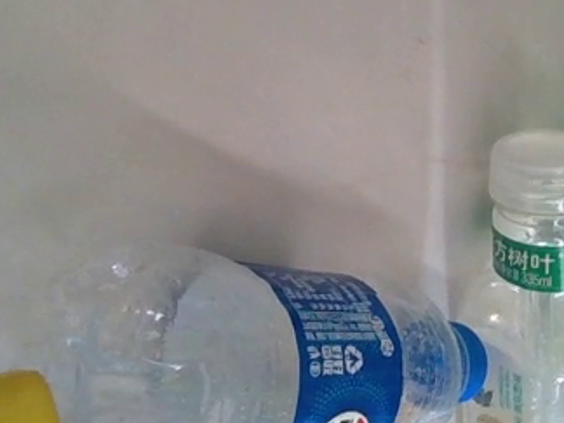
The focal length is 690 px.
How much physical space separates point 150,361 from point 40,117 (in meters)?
0.07

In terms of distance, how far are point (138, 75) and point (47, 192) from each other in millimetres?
38

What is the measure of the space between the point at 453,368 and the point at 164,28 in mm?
132

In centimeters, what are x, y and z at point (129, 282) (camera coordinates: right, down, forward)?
(-3.5, 1.6, 16.3)

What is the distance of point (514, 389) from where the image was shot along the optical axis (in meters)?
0.26

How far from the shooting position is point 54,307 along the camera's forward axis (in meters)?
0.19

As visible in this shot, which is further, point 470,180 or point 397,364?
point 470,180

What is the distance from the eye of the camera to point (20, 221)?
0.584 ft

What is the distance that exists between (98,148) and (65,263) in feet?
0.10

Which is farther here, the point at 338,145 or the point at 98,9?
the point at 338,145

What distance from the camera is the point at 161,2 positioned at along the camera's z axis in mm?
178

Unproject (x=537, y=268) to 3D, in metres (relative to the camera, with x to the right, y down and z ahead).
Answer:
(0.091, 0.020, 0.239)

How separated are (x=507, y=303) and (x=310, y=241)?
0.272ft

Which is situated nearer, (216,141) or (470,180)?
(216,141)

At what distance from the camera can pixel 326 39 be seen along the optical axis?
20.9cm

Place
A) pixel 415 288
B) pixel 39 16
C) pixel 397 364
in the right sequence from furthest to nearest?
pixel 415 288 > pixel 397 364 > pixel 39 16

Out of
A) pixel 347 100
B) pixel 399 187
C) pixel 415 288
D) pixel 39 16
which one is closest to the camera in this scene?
pixel 39 16

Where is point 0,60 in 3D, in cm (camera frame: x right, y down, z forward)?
(-6.6, -3.6, 16.4)

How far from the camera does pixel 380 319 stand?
0.636 feet

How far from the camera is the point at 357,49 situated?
216 millimetres

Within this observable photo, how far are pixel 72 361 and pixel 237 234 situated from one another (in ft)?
0.23

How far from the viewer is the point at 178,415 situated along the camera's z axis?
5.81 inches

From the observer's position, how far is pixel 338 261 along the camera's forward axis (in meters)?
0.24
